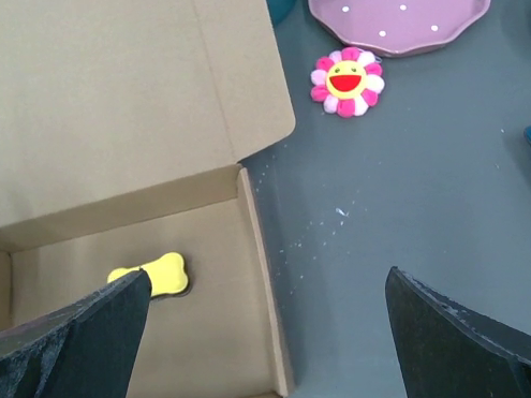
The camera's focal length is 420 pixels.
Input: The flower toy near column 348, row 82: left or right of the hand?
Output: Right
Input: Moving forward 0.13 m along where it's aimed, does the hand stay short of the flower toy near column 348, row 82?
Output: Yes
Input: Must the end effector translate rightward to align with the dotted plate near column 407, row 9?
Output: Yes
